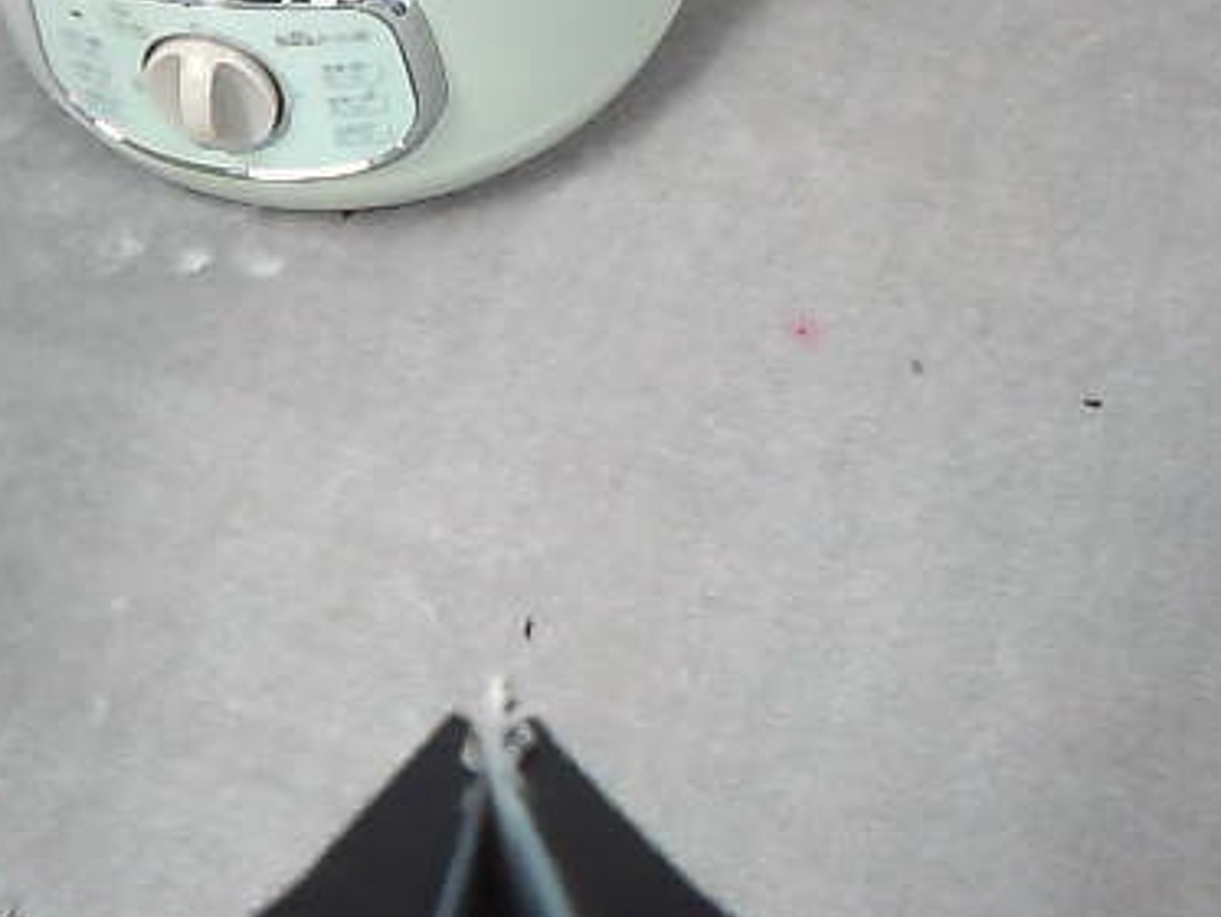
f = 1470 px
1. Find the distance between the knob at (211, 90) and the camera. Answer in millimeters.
416 mm
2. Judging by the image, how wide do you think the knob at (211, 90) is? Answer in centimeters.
4.1 cm
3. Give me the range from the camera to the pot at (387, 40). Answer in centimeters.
41.0 cm
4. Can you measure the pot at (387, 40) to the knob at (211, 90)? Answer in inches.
2.1 in
